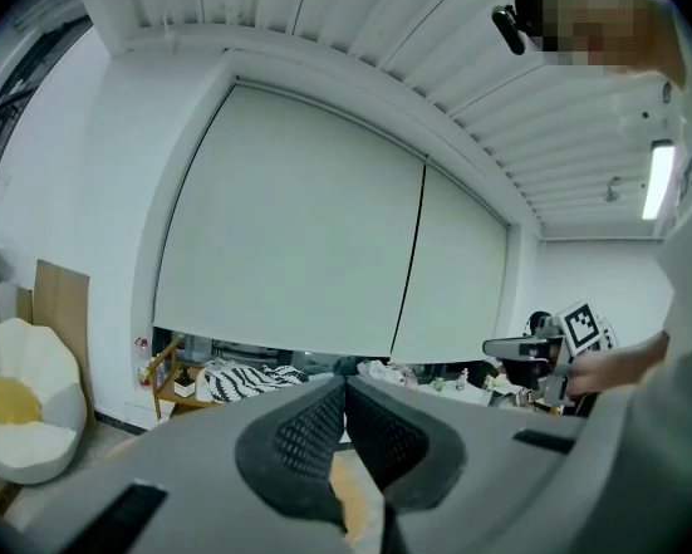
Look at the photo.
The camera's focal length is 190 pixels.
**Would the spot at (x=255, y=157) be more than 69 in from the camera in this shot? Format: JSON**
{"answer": false}

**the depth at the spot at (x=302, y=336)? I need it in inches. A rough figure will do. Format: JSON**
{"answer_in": 49}

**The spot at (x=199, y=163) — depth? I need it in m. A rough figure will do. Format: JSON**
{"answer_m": 0.95}

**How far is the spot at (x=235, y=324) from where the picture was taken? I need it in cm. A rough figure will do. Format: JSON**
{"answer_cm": 107}

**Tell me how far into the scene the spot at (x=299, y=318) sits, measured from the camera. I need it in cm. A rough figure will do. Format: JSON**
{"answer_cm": 123}

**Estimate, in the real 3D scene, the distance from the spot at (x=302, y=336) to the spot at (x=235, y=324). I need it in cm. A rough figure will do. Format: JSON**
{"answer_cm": 44}

